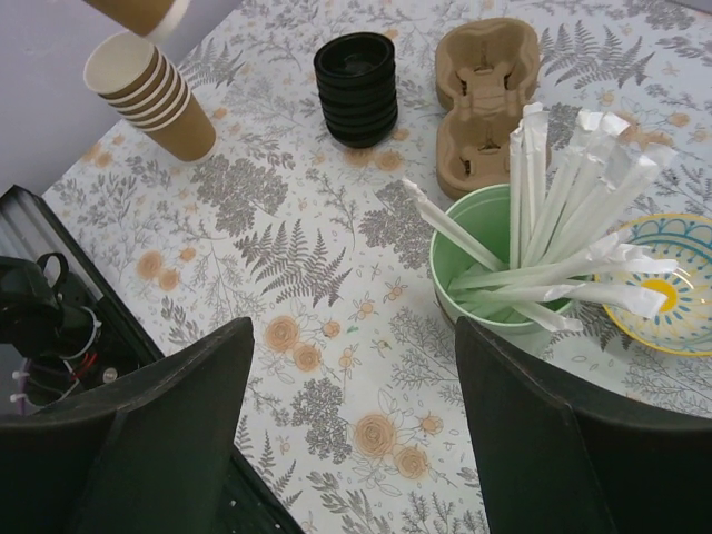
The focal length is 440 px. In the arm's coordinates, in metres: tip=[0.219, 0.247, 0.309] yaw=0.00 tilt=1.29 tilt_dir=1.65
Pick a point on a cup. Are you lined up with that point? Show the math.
Cup: pixel (151, 19)
Going straight down, the gripper lands at: (436, 411)
Offset right in the image ≈ -0.204 m
Offset up in the image ≈ 0.309 m
Image right, in the arm's axes = (cos(yaw), sin(yaw)) = (cos(0.00), sin(0.00)) = (1.000, 0.000)
Image up, in the arm's axes = (-sin(yaw), cos(yaw)) = (0.000, 1.000)
Move = offset right × image right + offset up × image up = -0.204 × (1.000, 0.000) + 0.309 × (0.000, 1.000) = (-0.204, 0.309) m
Goal = tip + move = (0.219, 0.247) + (-0.204, 0.309) = (0.015, 0.556) m
Distance to move = √((-0.204)² + 0.309²) = 0.370 m
Lined up (within 0.02 m)? 0.370 ≥ 0.02, so no
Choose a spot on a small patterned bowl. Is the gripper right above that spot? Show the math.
Small patterned bowl: pixel (681, 330)
Going straight down, the gripper lands at: (436, 411)
Offset right in the image ≈ 0.214 m
Offset up in the image ≈ 0.060 m
Image right, in the arm's axes = (cos(yaw), sin(yaw)) = (cos(0.00), sin(0.00)) = (1.000, 0.000)
Image up, in the arm's axes = (-sin(yaw), cos(yaw)) = (0.000, 1.000)
Move = offset right × image right + offset up × image up = 0.214 × (1.000, 0.000) + 0.060 × (0.000, 1.000) = (0.214, 0.060) m
Goal = tip + move = (0.219, 0.247) + (0.214, 0.060) = (0.433, 0.307) m
Distance to move = √(0.214² + 0.060²) = 0.222 m
Lined up (within 0.02 m)? 0.222 ≥ 0.02, so no
